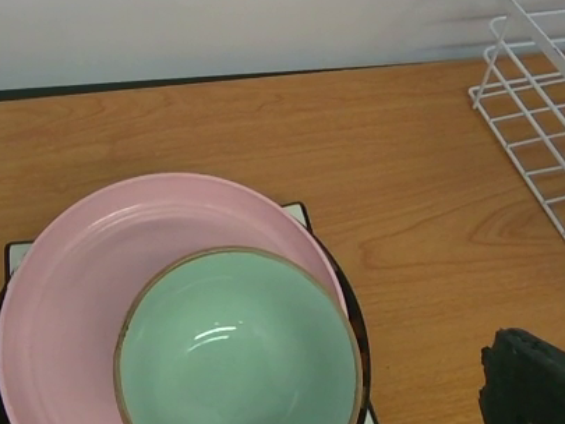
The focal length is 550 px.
If this photo were printed as a transparency, would the pink plate seen at column 74, row 288 appear on the left or right when viewed face-down?

Right.

Would a small pan to the right move the pink plate seen at column 74, row 288 closer to the edge of the picture?

Yes.

